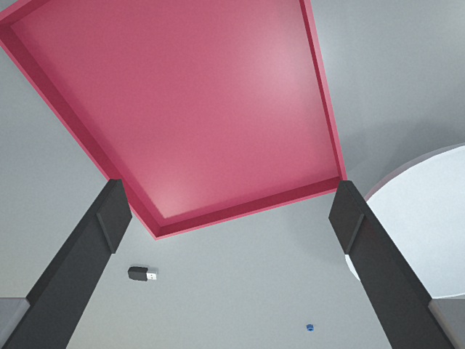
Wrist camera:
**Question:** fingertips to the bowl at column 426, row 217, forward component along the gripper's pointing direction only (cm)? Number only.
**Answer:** 9.1

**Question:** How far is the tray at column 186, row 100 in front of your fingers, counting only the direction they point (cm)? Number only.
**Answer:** 10.9

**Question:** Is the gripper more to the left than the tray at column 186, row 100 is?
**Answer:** no

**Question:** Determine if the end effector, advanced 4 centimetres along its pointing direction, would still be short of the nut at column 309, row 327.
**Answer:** yes

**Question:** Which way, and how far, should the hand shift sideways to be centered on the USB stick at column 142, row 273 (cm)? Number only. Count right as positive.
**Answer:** -11.3

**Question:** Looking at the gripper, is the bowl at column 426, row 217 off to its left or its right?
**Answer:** right

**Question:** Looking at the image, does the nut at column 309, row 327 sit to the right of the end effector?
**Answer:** yes

